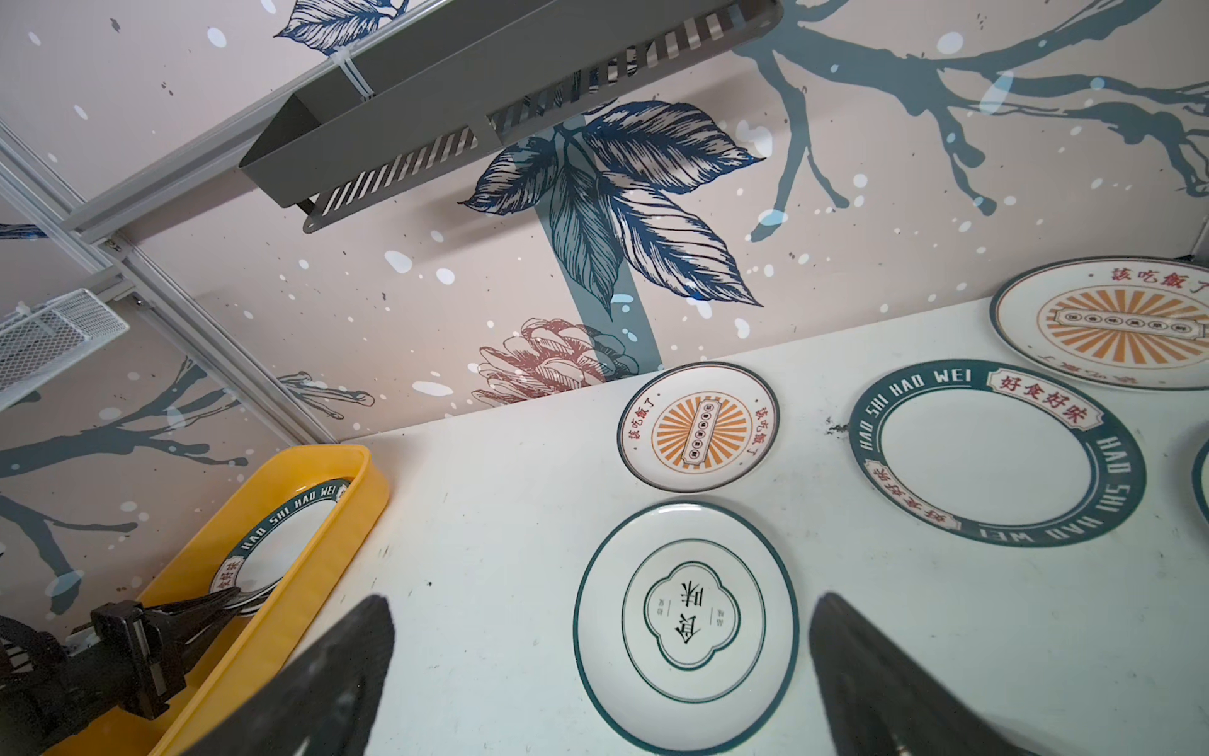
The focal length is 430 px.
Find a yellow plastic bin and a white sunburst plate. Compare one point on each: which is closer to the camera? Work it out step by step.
Yellow plastic bin: pixel (249, 652), depth ≈ 41.6 cm
White sunburst plate: pixel (699, 421), depth ≈ 48.7 cm
Comparison: 41.6 < 48.7
Closer: yellow plastic bin
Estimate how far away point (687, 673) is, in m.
0.321
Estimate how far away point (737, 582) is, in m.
0.353
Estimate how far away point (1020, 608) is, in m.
0.281
